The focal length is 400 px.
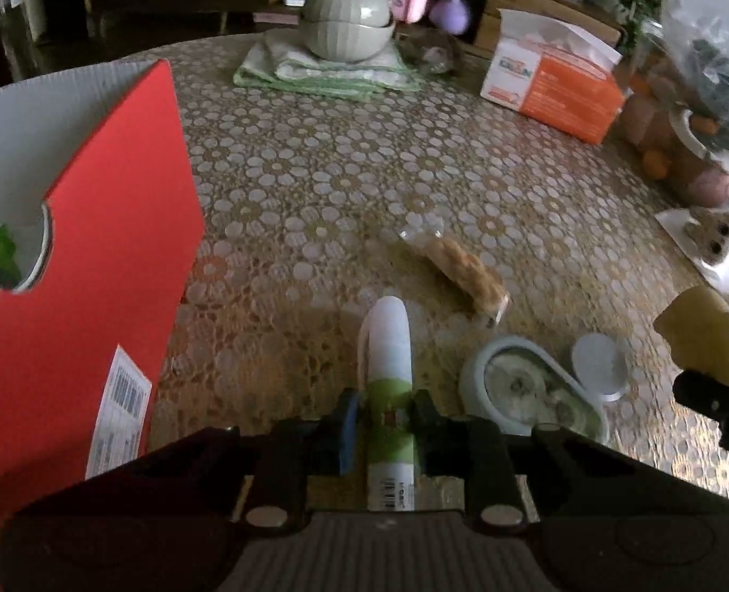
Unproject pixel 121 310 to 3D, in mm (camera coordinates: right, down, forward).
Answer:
(-91, 5, 131)

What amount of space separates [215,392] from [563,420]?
16.1 cm

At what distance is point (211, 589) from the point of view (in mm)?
41

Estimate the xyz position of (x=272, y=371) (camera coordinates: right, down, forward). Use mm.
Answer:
(-42, 35, 179)

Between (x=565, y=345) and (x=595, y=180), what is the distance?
187 millimetres

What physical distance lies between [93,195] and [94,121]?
3.30 inches

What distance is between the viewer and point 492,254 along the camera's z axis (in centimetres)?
23.5

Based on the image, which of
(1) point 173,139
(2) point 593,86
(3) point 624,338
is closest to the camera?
(1) point 173,139

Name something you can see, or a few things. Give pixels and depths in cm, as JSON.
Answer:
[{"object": "pale green correction tape dispenser", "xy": [528, 396], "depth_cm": 17.0}, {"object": "wrapped snack", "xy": [469, 276], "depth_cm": 20.3}, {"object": "round grey tin", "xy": [600, 367], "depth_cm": 18.2}, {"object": "pig", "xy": [705, 343], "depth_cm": 14.4}, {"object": "orange tissue box", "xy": [555, 81], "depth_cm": 29.9}, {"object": "red cardboard box", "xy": [95, 246], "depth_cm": 10.9}]

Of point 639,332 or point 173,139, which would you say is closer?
point 173,139

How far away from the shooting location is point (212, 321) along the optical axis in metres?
0.189

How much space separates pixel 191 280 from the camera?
0.200 meters

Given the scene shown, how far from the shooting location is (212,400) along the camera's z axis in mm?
167

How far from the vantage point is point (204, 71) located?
1.086 ft

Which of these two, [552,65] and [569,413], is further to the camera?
[552,65]

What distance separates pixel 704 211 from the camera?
0.258 m

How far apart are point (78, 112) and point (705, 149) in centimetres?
47.3

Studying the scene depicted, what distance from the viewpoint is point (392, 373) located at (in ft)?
0.492
